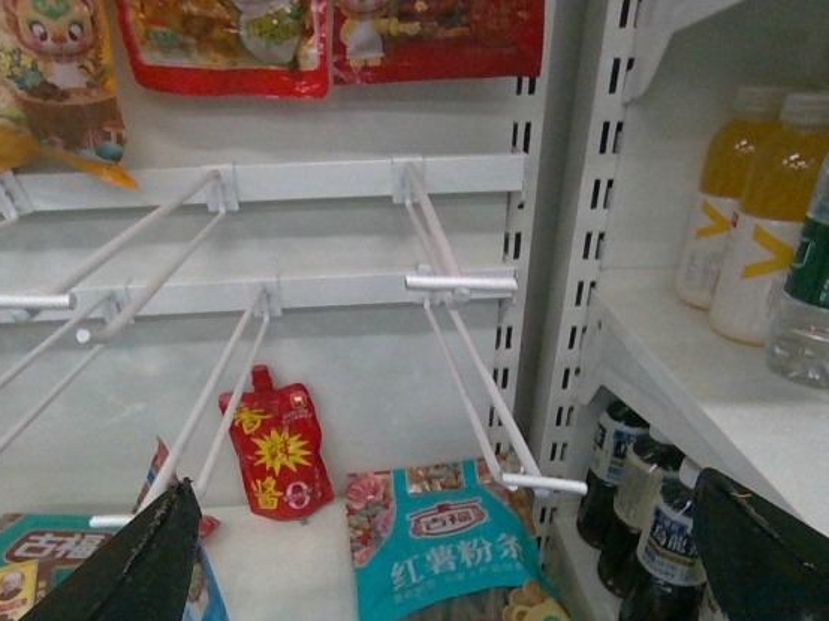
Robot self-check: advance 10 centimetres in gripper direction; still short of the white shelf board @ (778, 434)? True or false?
true

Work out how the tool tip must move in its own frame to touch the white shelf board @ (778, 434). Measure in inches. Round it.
9 inches to the right, 6 inches down, 9 inches forward

